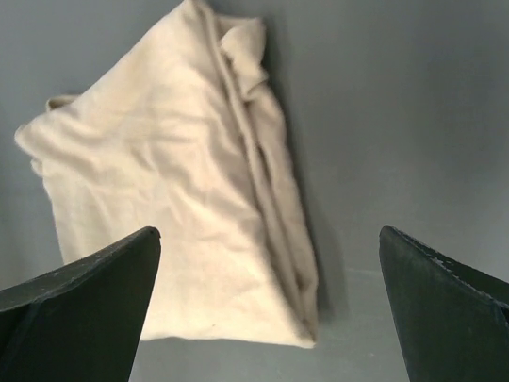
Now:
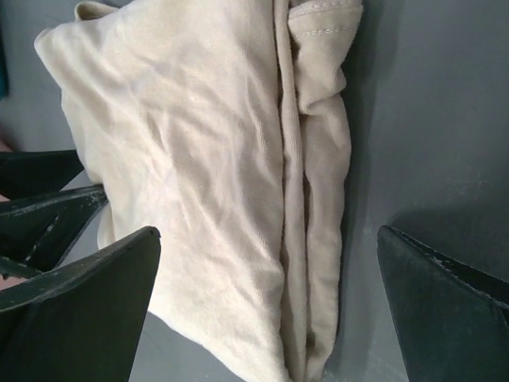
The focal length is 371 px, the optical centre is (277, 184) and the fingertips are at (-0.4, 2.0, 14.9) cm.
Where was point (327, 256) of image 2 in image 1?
[290, 199]
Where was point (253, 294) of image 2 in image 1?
[243, 242]
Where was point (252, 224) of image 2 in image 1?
[230, 188]
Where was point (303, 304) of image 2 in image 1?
[284, 243]
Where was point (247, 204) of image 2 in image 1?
[223, 174]
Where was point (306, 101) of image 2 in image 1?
[245, 91]
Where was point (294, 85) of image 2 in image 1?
[235, 84]
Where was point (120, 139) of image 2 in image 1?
[107, 184]
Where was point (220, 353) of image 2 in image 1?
[230, 318]
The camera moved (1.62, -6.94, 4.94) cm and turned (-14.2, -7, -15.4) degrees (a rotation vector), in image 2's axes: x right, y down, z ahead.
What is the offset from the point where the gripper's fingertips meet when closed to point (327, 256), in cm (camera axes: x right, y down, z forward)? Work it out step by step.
Match in image 1: (290, 199)
Lens distortion: small
Without the rotation = (290, 199) rotated by (14.2, 7, 15.4) degrees = (344, 116)
Shift in y = 116 - 256 = -140 px
Pixels from centre = 116 - 184 = -68 px
Depth = (focal length * move down - pixels from centre * move ahead) / shift = (371 * (-6.94) - (-68) * 4.94) / (-140) = (-2574.74 - (-335.92)) / (-140) = -2238.82 / (-140) = 16.0 cm
Right of the camera = (x - centre x) * depth / focal length = (327 - 277) * 16.0 / 371 = 2.2 cm
Down from the camera = (y - centre y) * depth / focal length = (256 - 184) * 16.0 / 371 = 3.1 cm
From the fingertips = (right, down, depth) - fingertips = (2.2, 3.1, 16.0) - (-0.4, 2.0, 14.9) = (2.6, 1.1, 1.1) cm
If I closed now, would that point be between the fingertips? maybe
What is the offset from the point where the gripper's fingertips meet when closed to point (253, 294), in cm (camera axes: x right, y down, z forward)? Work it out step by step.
Match in image 1: (243, 242)
Lens distortion: small
Without the rotation = (243, 242) rotated by (14.2, 7, 15.4) degrees = (286, 145)
Shift in y = 145 - 294 = -149 px
Pixels from centre = 145 - 184 = -39 px
Depth = (focal length * move down - pixels from centre * move ahead) / shift = (371 * (-6.94) - (-39) * 4.94) / (-149) = (-2574.74 - (-192.66)) / (-149) = -2382.08 / (-149) = 16.0 cm
Right of the camera = (x - centre x) * depth / focal length = (253 - 277) * 16.0 / 371 = -1.0 cm
Down from the camera = (y - centre y) * depth / focal length = (294 - 184) * 16.0 / 371 = 4.7 cm
From the fingertips = (right, down, depth) - fingertips = (-1.0, 4.7, 16.0) - (-0.4, 2.0, 14.9) = (-0.6, 2.7, 1.1) cm
If I closed now, would that point be between the fingertips? no
